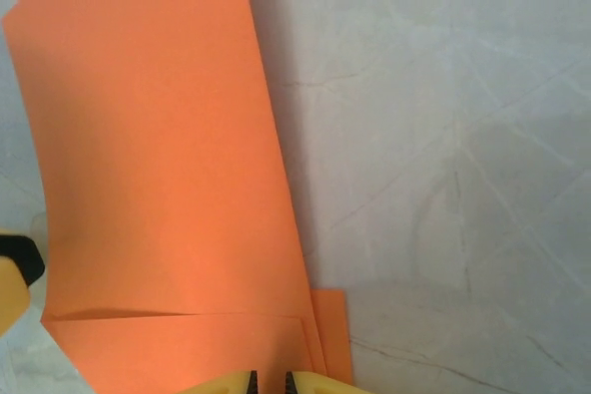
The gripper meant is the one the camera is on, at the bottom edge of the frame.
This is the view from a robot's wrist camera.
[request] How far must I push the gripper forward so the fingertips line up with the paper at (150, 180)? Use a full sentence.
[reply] The approach depth from the fingertips to the paper at (150, 180) is about 3.7 centimeters.
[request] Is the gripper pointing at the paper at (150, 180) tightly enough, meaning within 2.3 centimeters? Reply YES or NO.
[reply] NO
